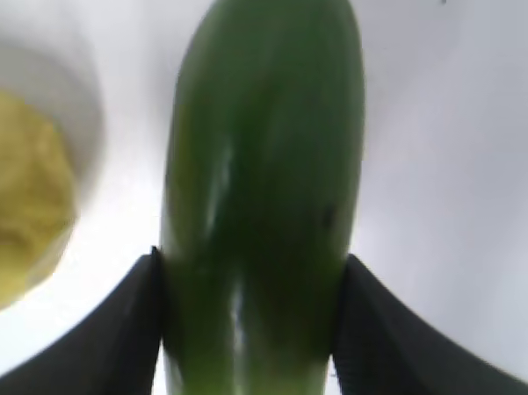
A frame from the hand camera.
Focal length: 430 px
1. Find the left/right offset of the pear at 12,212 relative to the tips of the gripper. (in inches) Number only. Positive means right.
-2.2
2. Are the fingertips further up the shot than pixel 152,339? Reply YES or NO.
YES.
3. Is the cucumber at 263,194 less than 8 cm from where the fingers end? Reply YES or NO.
YES.
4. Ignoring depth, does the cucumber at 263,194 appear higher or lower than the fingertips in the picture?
Higher.
